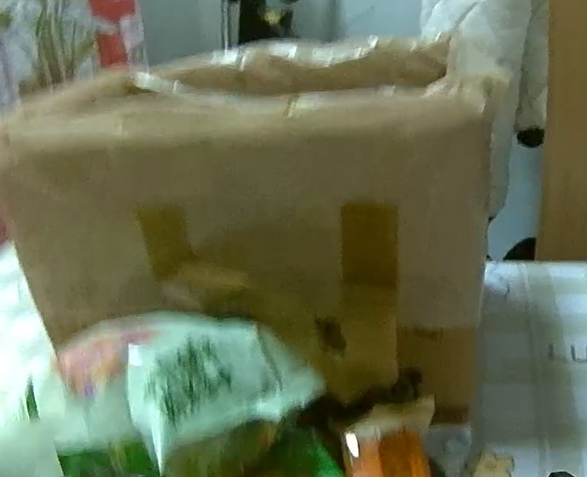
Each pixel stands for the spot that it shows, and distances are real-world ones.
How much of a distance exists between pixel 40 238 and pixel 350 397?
0.215 meters

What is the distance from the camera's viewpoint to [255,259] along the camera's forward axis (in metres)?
0.308

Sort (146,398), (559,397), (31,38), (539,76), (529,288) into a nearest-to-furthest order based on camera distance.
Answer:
(146,398) < (559,397) < (529,288) < (539,76) < (31,38)

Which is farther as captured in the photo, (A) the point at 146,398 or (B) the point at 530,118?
(B) the point at 530,118

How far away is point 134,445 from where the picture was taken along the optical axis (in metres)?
0.212

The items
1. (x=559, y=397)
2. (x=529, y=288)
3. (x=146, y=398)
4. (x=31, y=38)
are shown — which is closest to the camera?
(x=146, y=398)

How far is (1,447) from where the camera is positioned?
0.758 ft

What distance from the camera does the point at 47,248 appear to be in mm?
350

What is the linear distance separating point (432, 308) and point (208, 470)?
14.1 centimetres

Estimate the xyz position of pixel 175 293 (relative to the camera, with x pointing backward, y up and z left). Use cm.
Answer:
(-32.8, -3.0, 6.8)

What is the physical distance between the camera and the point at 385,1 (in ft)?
4.629

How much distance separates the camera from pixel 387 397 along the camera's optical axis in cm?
30.1

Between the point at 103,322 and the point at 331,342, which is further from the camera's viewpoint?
the point at 103,322

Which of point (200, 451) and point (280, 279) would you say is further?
point (280, 279)

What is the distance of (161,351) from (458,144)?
0.154 metres

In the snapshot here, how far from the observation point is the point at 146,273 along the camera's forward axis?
336 millimetres

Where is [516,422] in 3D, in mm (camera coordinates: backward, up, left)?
(-336, -114, -141)

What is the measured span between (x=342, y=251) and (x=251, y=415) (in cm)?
9.8

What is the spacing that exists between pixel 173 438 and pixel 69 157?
7.18 inches

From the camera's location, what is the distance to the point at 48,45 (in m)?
1.051

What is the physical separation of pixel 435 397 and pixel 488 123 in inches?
6.29

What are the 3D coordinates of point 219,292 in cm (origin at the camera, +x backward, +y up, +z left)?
(-31.1, -2.8, 4.0)

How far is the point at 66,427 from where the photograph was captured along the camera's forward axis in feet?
0.740
